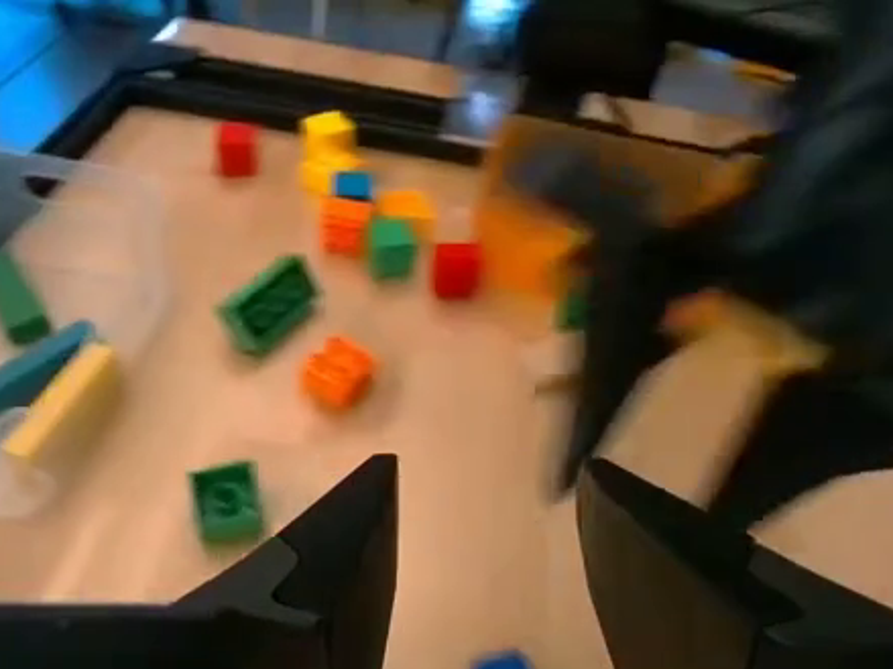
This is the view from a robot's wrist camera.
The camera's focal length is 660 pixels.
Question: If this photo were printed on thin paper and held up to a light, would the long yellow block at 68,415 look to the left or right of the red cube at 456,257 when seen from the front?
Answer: left

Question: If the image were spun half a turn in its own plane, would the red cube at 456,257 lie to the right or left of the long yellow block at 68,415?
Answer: left

